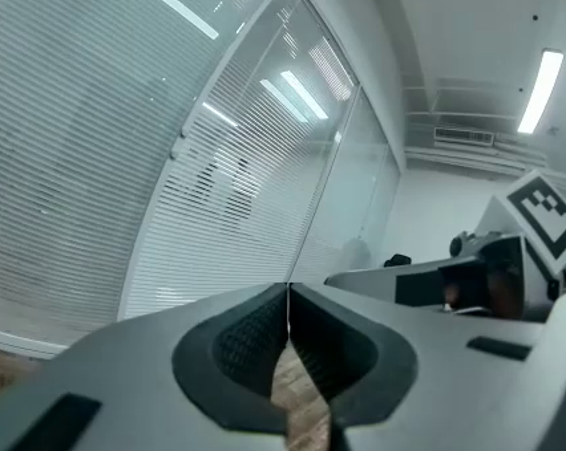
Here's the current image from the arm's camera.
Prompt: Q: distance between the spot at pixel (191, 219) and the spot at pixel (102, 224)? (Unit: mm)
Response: 396 millimeters

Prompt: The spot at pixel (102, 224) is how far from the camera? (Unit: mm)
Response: 659 millimeters

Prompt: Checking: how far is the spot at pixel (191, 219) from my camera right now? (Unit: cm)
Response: 93.7 centimeters

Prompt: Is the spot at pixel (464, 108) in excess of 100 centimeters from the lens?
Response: yes

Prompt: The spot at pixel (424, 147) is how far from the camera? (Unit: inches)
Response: 120.6 inches

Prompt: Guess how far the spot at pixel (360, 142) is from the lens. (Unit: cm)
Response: 194.0 centimeters

